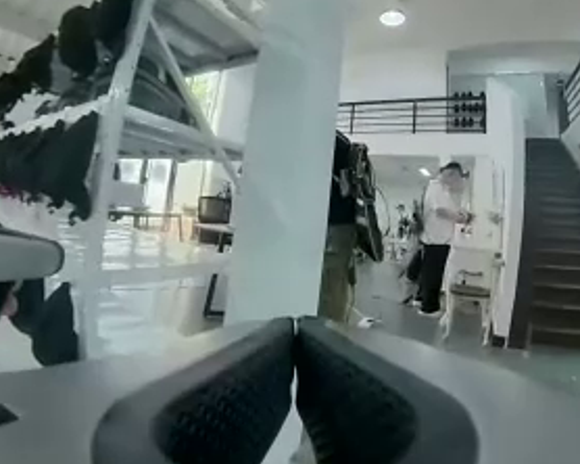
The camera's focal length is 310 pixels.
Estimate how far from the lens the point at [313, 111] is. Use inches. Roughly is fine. 37
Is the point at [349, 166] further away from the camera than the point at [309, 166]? Yes.
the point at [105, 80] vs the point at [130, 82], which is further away point at [105, 80]
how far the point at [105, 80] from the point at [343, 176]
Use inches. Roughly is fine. 64
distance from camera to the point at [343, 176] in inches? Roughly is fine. 84
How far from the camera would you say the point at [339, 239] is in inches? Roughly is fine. 87
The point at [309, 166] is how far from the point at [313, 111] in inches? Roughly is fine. 7
